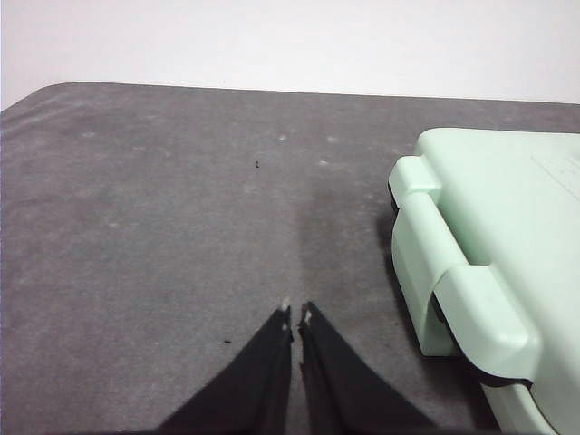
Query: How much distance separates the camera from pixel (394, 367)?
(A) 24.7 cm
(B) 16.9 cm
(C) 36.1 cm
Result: A
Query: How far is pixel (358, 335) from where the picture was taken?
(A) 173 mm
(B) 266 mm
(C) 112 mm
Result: B
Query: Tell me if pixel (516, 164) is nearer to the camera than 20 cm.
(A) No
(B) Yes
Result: A
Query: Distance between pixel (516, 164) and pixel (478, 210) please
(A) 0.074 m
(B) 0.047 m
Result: A
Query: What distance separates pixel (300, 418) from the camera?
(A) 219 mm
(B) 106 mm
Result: A
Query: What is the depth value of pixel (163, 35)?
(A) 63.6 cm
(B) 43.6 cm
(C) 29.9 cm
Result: A
